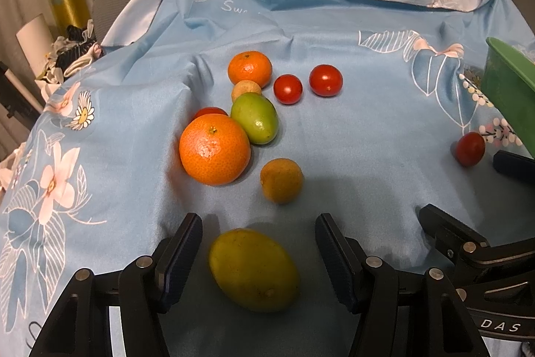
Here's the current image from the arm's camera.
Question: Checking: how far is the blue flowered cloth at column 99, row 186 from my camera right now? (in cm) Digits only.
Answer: 15.5

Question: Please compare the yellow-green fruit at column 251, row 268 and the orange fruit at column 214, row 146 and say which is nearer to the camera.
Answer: yellow-green fruit

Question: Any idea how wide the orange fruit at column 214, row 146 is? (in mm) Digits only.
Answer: 43

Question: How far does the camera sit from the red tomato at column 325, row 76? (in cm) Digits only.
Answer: 18.0

